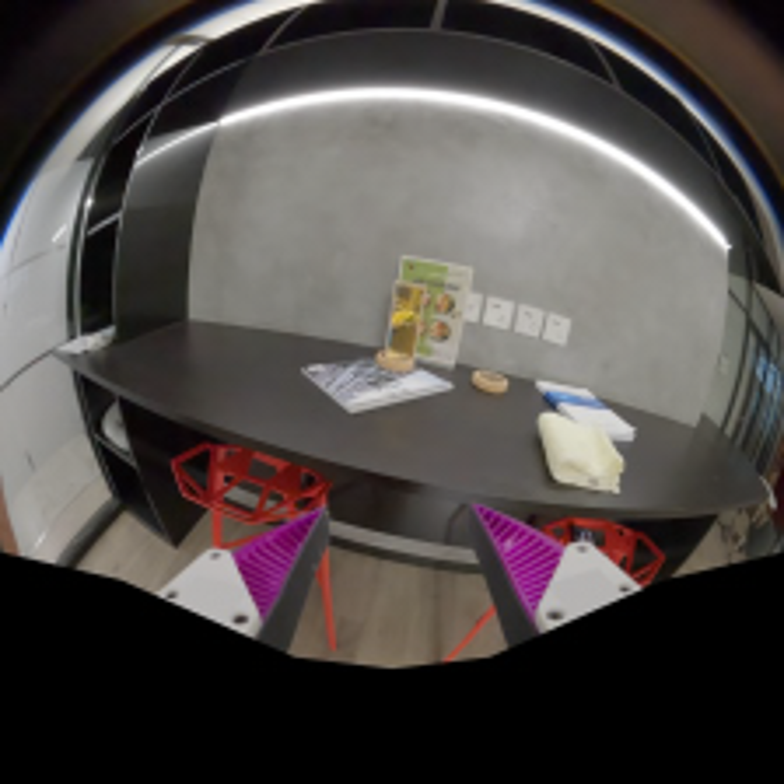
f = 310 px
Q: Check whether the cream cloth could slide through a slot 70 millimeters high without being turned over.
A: Yes
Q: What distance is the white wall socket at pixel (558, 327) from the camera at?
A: ~867 millimeters
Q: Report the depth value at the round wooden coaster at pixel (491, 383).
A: ~781 millimeters
